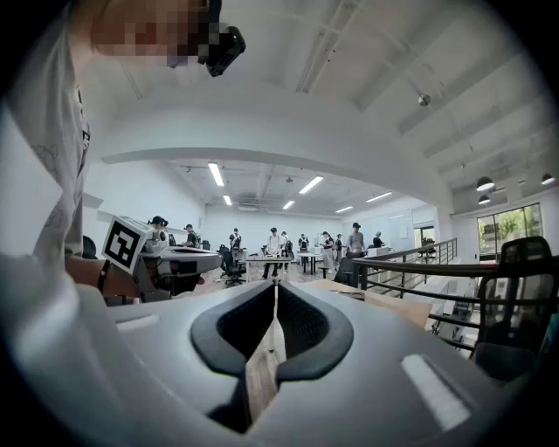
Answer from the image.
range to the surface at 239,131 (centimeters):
130.1
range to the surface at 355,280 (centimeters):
147.5
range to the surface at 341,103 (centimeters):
186.6
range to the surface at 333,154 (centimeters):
155.8
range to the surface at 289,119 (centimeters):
149.2
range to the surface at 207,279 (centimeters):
359.1
